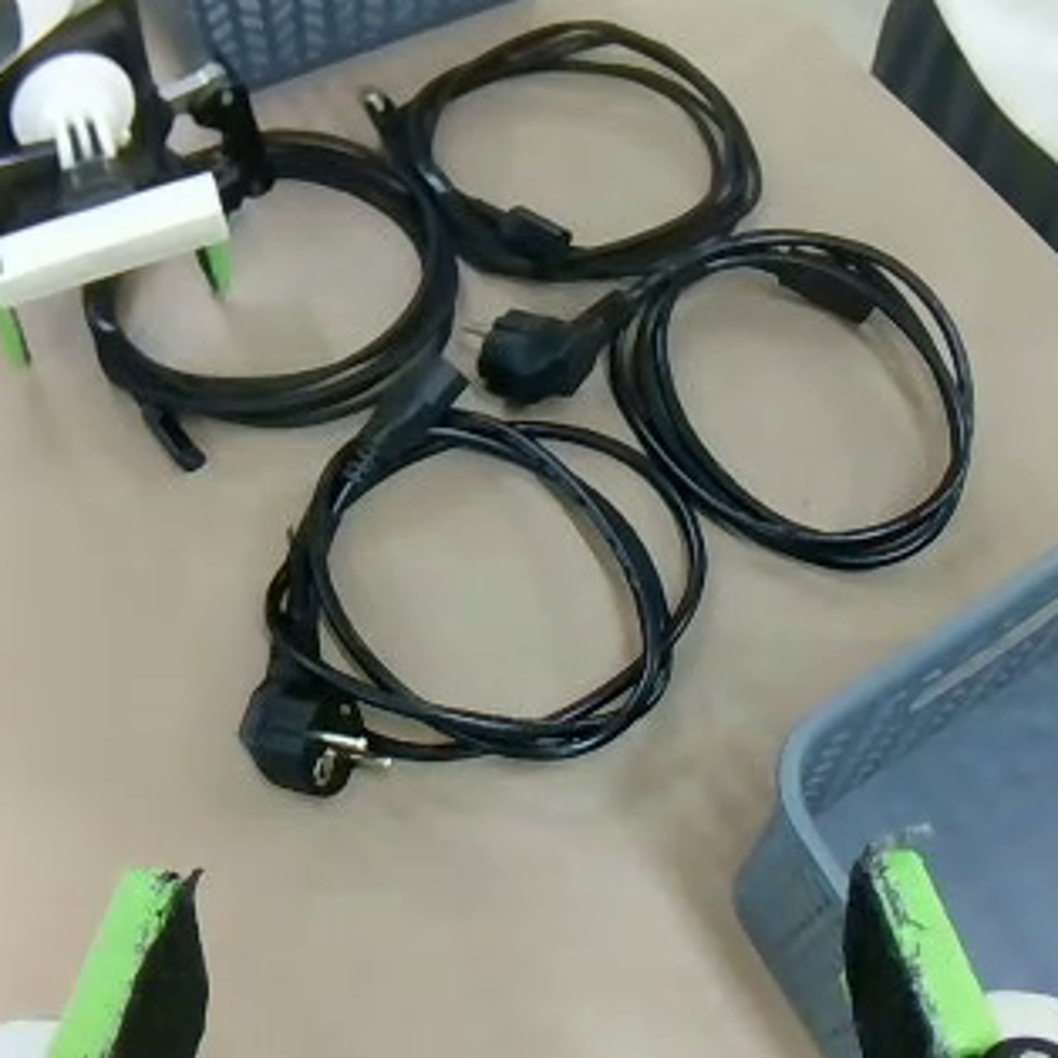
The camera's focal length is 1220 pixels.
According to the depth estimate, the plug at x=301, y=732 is 40 centimeters from the camera.
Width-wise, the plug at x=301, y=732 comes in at 4 centimeters.
